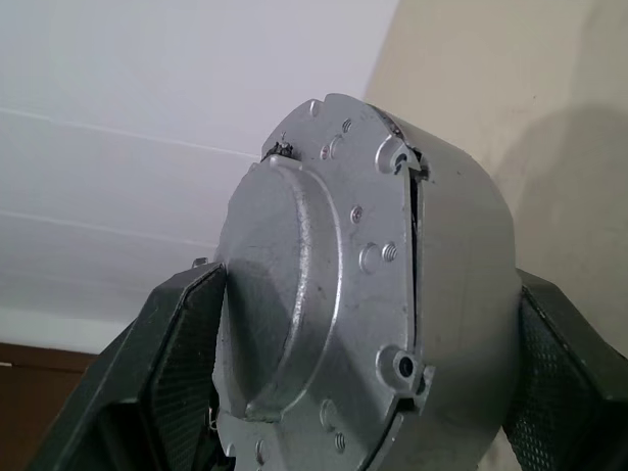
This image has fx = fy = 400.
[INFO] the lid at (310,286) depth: 0.077 meters
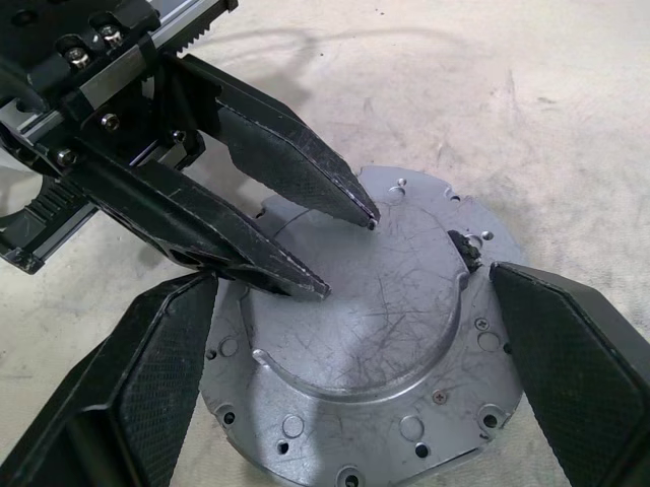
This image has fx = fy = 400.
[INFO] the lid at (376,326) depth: 0.096 meters
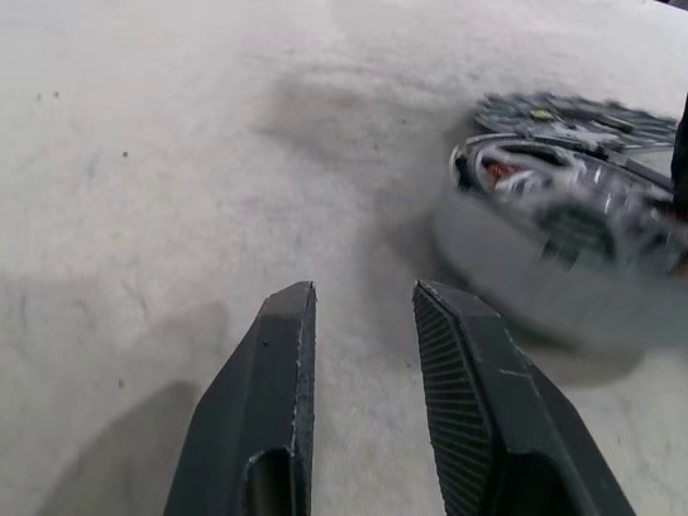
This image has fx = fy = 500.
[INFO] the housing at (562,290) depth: 0.128 meters
